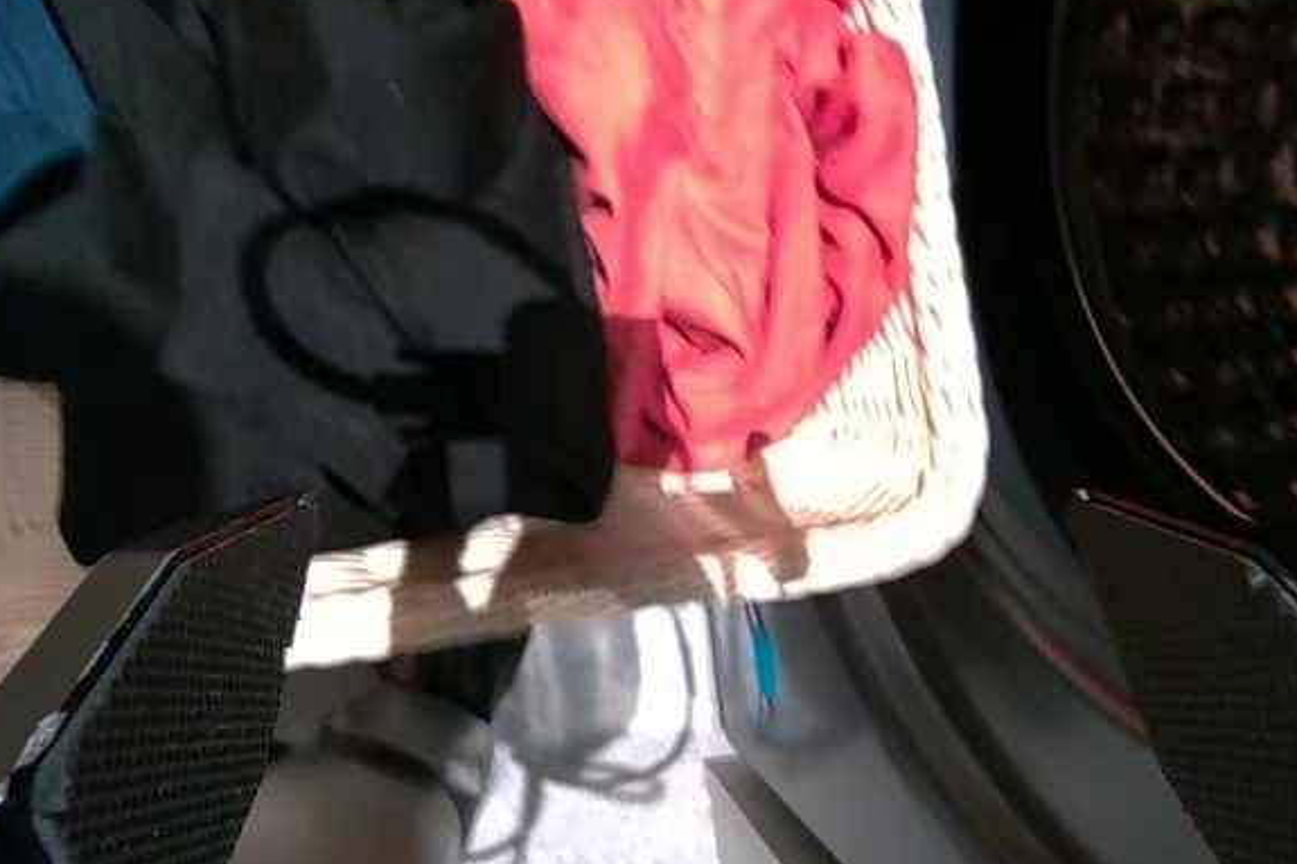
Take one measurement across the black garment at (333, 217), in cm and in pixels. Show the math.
Physical span ≈ 15.7 cm
Opposite edges: (6, 232), (574, 206)
Span in pixels = √((574 − 6)² + (232 − 206)²) = 569 px
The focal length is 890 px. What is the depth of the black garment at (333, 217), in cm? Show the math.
Depth = focal length × physical span ÷ span in pixels = 890 × 15.7 ÷ 569 = 24.6 cm
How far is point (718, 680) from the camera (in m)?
0.61
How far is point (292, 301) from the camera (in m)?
0.24
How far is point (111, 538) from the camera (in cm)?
23.4
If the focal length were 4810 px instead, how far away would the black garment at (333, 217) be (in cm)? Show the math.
Depth = focal length × physical span ÷ span in pixels = 4810 × 15.7 ÷ 569 = 132.7 cm
